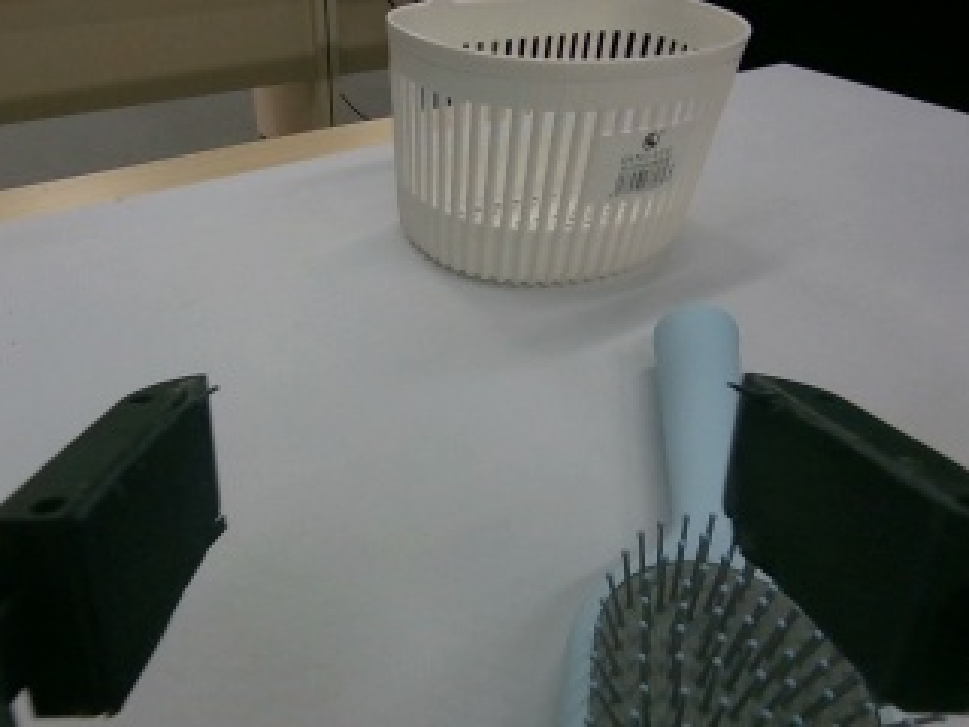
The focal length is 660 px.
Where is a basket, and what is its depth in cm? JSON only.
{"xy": [558, 128], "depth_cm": 24.7}
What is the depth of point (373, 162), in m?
0.421
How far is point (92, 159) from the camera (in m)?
2.071
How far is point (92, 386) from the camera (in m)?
0.248
